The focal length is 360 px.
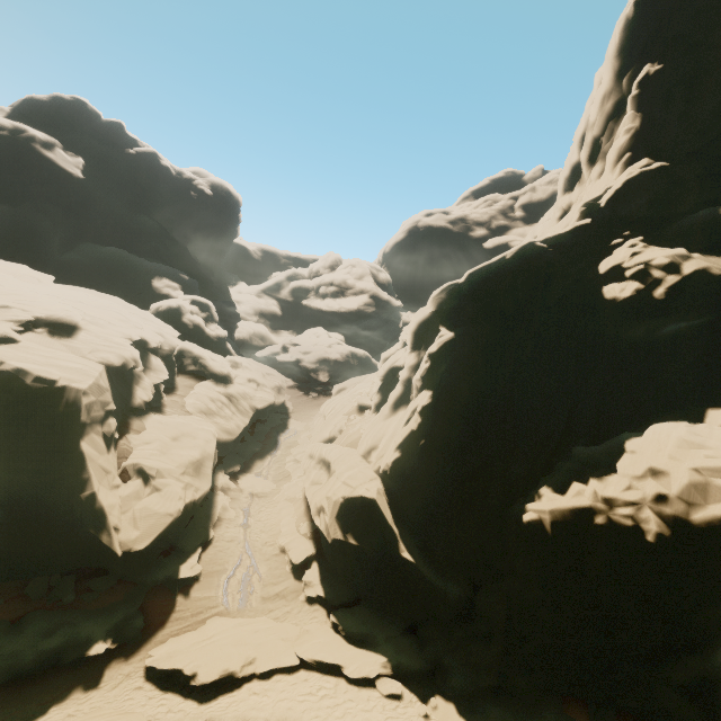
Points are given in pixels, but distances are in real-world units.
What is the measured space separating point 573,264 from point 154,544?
82.4 feet

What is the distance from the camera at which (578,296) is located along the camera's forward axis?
57.8 feet

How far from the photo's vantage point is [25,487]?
14.8m

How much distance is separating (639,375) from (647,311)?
2793mm

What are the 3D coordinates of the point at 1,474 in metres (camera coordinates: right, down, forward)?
(-14.45, 4.60, 14.52)

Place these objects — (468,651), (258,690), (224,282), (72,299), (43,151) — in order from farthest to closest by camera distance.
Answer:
(224,282) > (43,151) > (72,299) > (468,651) > (258,690)

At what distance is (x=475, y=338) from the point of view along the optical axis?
727 inches

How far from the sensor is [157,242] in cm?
5700

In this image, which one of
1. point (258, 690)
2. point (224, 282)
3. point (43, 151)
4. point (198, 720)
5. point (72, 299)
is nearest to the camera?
point (198, 720)

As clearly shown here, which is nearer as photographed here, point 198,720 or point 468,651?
point 198,720

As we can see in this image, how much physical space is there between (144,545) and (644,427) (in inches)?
863

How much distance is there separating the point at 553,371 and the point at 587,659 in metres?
10.9

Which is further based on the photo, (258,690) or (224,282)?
(224,282)

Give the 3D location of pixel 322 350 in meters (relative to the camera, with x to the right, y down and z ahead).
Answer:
(-5.85, -1.48, 55.84)

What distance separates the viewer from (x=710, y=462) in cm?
1022

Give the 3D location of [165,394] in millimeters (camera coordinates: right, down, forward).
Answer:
(-14690, 2582, 27094)

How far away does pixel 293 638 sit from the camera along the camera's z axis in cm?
1603

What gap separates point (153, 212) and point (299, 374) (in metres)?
36.6

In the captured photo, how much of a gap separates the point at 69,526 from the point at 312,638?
11.5 meters

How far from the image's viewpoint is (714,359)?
540 inches

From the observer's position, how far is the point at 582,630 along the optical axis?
12516 millimetres

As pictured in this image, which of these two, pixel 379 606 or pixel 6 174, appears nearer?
pixel 379 606

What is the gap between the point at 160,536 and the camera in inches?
670
